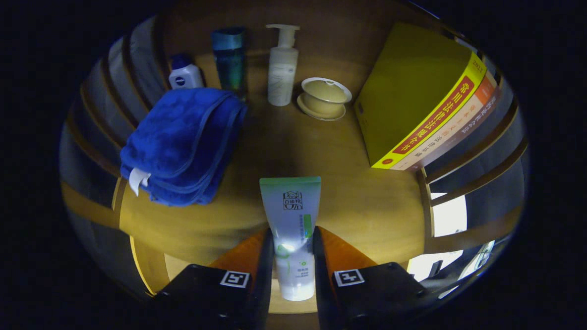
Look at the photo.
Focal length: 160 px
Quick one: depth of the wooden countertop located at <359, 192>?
Approx. 21.7 centimetres
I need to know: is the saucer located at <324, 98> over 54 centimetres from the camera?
No
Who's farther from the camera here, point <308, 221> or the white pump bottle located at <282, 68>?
The white pump bottle located at <282, 68>
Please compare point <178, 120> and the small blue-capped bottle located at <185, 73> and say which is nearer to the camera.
Point <178, 120>
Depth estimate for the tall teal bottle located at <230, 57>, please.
Approx. 18.6 centimetres
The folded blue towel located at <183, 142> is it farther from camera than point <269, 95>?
No
